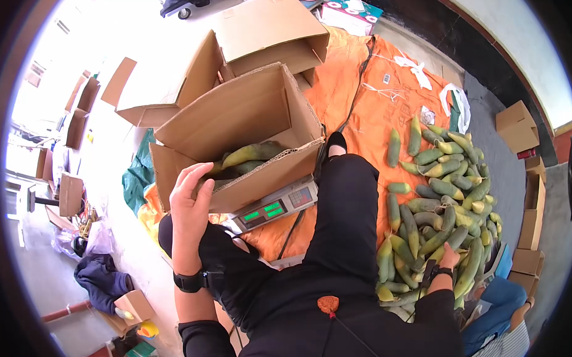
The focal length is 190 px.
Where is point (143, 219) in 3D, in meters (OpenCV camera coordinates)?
(-0.785, 0.223, 0.810)

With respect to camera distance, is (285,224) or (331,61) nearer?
(285,224)

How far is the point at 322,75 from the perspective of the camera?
0.823 meters

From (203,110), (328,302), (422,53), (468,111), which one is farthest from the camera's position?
(422,53)

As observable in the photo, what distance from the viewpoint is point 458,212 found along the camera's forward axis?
20.45 inches

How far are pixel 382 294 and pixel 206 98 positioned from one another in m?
0.833

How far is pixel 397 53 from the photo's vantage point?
0.870 metres

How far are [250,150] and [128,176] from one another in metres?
0.796

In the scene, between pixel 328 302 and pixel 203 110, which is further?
pixel 203 110

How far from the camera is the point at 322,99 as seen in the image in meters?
0.802

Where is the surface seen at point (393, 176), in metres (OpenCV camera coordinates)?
(0.485, -0.010, 0.759)

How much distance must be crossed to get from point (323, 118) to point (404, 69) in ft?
2.183

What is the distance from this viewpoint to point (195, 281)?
0.259m

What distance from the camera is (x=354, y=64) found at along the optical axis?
82.5 cm

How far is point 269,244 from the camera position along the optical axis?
0.742 m

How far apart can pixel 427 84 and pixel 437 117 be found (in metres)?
0.217

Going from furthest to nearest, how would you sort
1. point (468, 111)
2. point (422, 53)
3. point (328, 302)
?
point (422, 53) > point (468, 111) > point (328, 302)

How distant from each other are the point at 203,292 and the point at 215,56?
775 millimetres

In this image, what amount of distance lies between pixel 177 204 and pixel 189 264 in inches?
3.77

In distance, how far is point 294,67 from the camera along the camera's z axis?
2.193ft

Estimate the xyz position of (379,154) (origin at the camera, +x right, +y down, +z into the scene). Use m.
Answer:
(0.414, -0.107, 0.770)

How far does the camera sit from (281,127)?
2.127 feet

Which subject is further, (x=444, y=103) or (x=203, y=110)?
(x=444, y=103)
